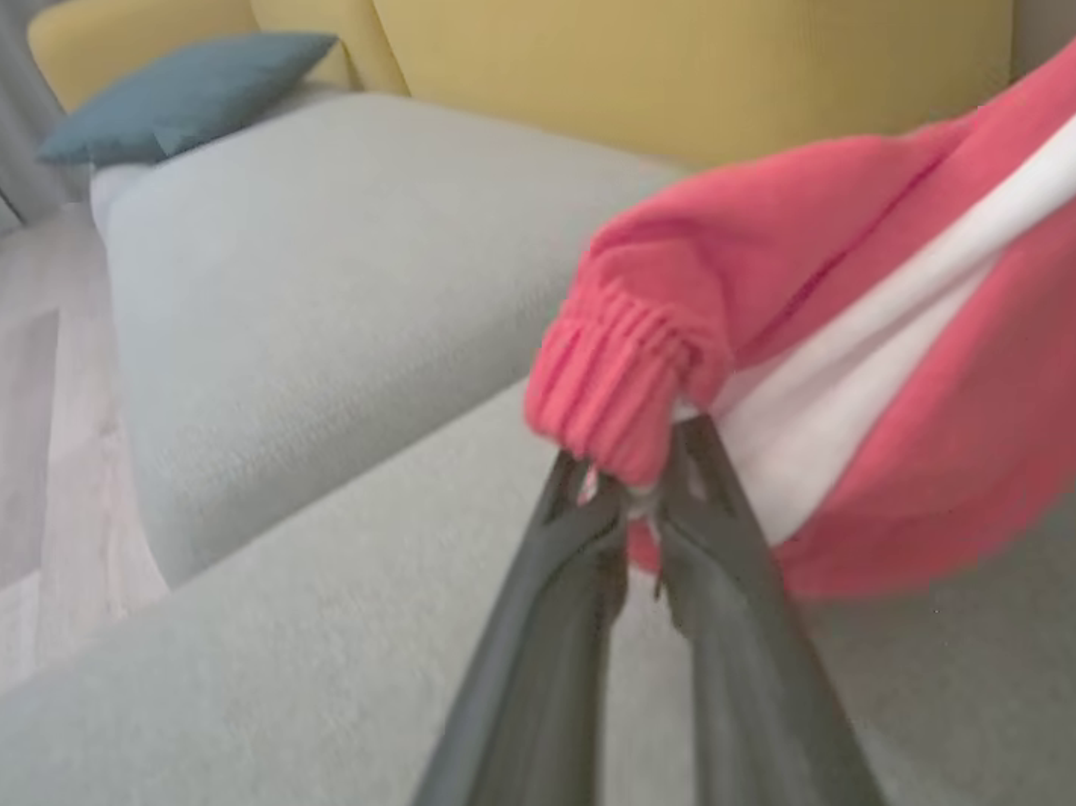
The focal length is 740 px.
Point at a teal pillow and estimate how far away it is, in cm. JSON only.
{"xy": [197, 94], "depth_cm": 139.4}
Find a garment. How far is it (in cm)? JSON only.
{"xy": [923, 298], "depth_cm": 11.0}
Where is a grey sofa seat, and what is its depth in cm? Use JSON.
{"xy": [345, 248], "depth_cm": 68.9}
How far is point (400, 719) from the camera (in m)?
0.254
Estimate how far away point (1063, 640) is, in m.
0.223
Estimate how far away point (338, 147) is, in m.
1.057
